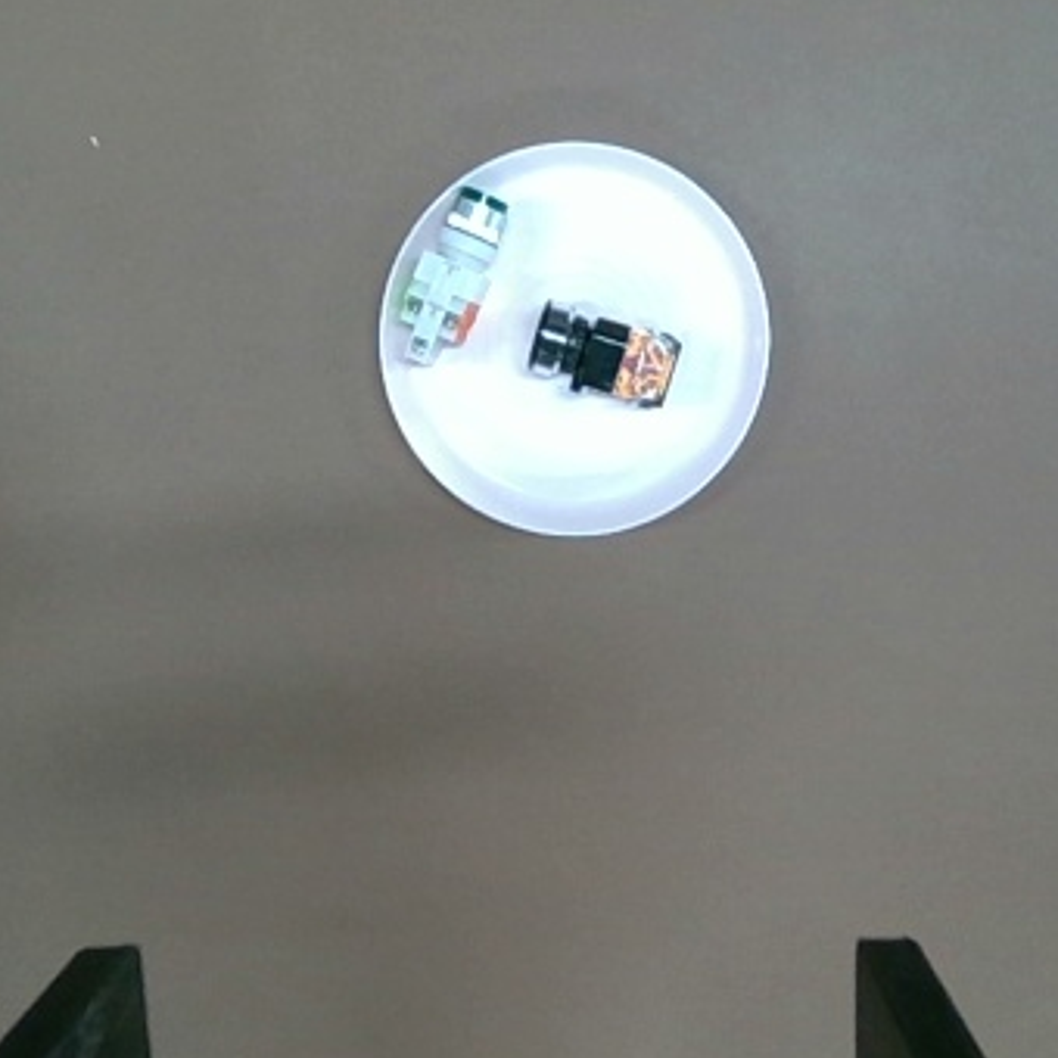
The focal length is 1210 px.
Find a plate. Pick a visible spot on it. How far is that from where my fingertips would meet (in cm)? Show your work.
Where the fingertips would meet: pixel (500, 966), depth ~ 16.4 cm
Plate: pixel (511, 471), depth ~ 59.1 cm
Ahead = object depth - fingertip depth = 59.1 - 16.4 = 42.7 cm
Right of the fingertips ~ -2.2 cm
Down from the fingertips ~ -8.7 cm
Straight-line distance = sqrt(ahead**2 + right**2 + down**2) = sqrt(42.7**2 + (-2.2)**2 + (-8.7)**2) = 43.6 cm
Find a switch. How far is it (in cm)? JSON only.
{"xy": [605, 362], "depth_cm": 55.8}
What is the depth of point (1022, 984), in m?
0.626
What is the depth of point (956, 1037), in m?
0.123
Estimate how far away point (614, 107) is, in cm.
56.7
